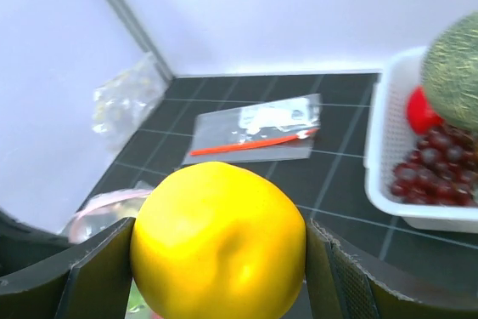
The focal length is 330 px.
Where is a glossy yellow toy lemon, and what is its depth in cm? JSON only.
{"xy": [218, 243], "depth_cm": 11.2}
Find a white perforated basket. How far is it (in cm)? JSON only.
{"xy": [390, 135], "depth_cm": 41.3}
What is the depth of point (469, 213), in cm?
30.5
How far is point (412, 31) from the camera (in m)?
0.533
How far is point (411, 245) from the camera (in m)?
0.410
